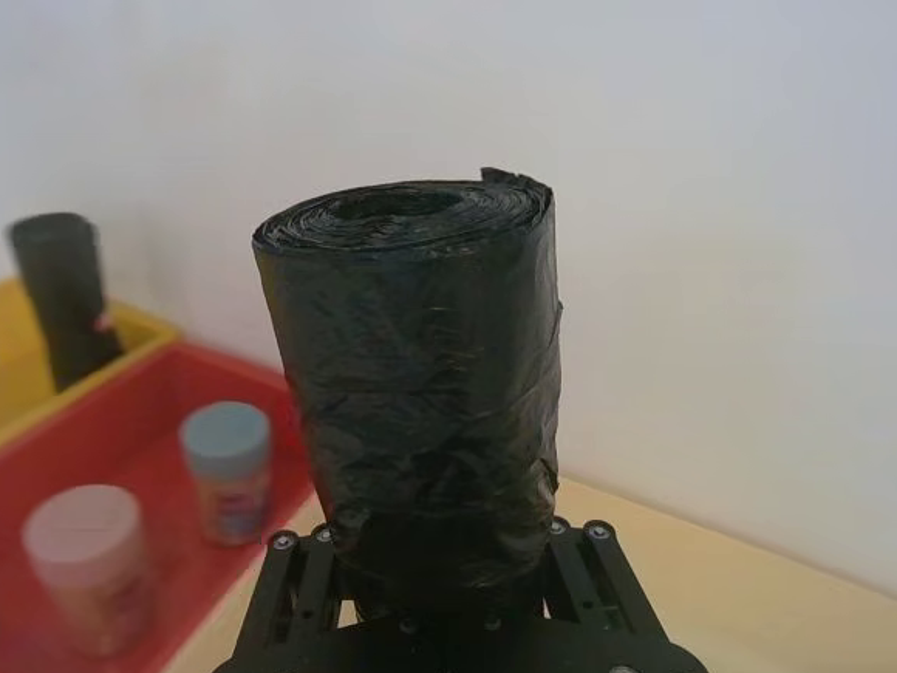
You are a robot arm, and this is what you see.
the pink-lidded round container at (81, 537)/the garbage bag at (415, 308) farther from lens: pink-lidded round container
